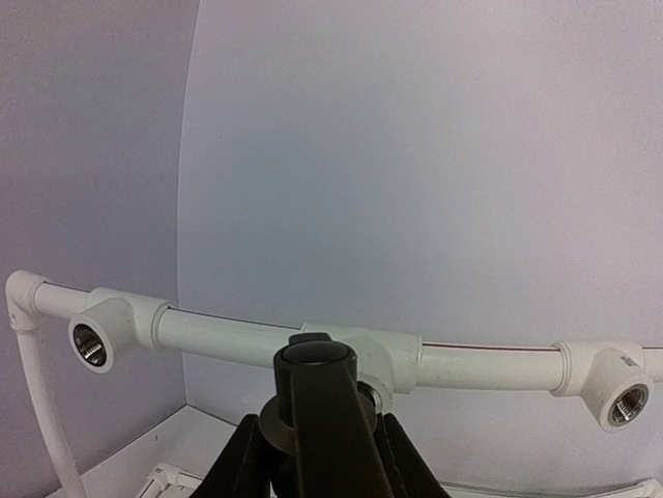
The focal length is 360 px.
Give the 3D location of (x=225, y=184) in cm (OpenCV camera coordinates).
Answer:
(-17.4, -11.5, 60.4)

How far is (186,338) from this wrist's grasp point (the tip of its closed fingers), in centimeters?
12.4

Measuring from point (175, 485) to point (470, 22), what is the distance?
33.93 inches

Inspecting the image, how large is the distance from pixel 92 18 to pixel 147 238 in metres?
0.391

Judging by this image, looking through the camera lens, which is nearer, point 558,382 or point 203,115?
point 558,382

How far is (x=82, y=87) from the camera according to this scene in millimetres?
404

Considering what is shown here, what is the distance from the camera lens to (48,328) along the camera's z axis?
1.327 ft

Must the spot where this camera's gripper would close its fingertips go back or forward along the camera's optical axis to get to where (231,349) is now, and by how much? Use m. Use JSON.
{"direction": "forward", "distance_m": 0.093}

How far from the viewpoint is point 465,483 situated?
50.5 centimetres

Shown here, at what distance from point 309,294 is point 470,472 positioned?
42.9 cm

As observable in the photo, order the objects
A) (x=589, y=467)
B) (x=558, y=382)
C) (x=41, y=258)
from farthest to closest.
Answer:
(x=589, y=467)
(x=41, y=258)
(x=558, y=382)

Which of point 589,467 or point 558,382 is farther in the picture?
point 589,467

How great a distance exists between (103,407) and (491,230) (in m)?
0.693

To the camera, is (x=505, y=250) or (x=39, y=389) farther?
(x=505, y=250)

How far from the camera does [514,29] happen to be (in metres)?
0.406

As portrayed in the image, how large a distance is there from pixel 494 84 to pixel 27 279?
586 millimetres

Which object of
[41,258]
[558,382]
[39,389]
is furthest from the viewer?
[41,258]

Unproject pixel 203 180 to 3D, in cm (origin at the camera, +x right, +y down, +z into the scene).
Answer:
(-22.1, -12.8, 62.0)

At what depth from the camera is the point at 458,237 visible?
0.480 meters

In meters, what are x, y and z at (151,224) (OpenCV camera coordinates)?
(-0.312, -0.046, 0.593)

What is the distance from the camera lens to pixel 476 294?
0.478 metres

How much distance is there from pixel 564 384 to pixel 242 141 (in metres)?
0.568

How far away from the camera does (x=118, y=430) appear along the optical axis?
532mm

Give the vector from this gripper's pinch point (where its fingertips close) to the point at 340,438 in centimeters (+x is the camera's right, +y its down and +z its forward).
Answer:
(0.3, -1.9, -3.6)

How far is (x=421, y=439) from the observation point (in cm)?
53.0

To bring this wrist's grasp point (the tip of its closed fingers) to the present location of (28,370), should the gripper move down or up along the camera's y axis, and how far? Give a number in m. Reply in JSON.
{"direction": "down", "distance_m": 0.055}

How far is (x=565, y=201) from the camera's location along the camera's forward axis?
41.7cm
